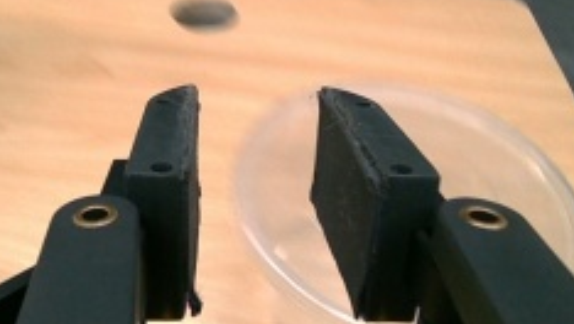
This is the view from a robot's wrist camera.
Q1. Compute the depth of the spot at 398,246 in camera coordinates. Answer in centimeters. Return JSON.
A1. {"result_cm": 8.1}

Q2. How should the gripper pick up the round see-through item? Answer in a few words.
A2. Grip its rim gently.

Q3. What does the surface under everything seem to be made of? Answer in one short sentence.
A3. It seems to be made of light-coloured wood.

Q4. Does the spot at 305,69 appear closer to the camera than the bowl at 508,190 in this picture? Return JSON.
A4. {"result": false}

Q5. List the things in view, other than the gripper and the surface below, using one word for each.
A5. Dish

Q6. What is the depth value of the spot at 275,99 in centimeters? Return JSON.
A6. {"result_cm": 32.9}

